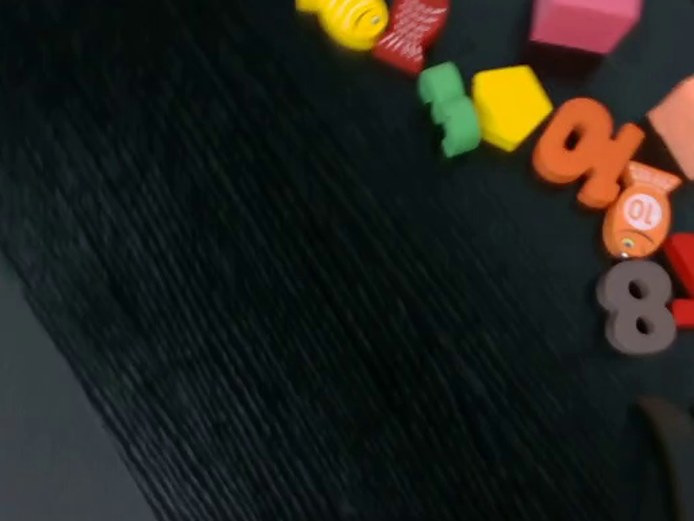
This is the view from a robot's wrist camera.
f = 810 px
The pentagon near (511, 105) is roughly 0.030m across.
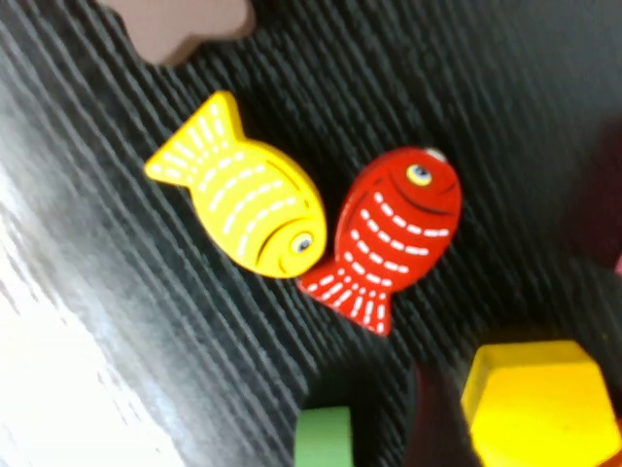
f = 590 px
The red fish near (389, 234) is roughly 0.023m across.
